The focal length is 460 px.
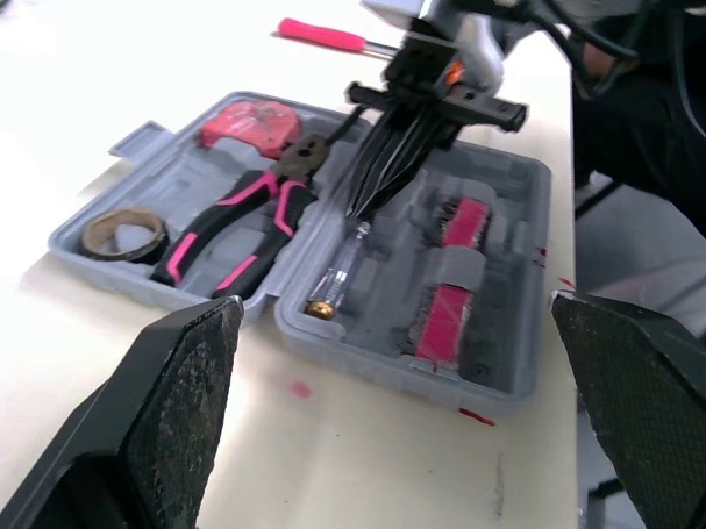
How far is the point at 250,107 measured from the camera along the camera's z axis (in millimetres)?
332

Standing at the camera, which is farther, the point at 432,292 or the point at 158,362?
the point at 432,292

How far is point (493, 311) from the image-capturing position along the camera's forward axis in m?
0.230

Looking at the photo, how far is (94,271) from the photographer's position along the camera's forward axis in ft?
0.729

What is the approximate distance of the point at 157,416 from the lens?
0.200 feet

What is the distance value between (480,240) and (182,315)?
0.205m

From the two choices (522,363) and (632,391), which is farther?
(522,363)

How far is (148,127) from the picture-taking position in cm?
30.0

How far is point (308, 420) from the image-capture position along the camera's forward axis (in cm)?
18.8

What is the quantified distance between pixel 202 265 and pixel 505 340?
0.155 metres

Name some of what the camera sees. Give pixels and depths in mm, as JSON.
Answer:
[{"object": "open tool case", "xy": [390, 374], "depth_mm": 192}]

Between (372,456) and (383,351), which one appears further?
(383,351)

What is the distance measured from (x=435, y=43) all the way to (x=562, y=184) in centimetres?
15.8

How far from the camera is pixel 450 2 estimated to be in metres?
0.195

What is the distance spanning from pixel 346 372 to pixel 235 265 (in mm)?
82

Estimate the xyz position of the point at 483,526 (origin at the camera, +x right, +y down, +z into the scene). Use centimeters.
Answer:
(4.8, 9.7, 16.7)

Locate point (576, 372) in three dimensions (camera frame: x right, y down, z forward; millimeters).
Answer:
(46, 22, 93)

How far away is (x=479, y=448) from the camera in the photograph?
18.7 centimetres
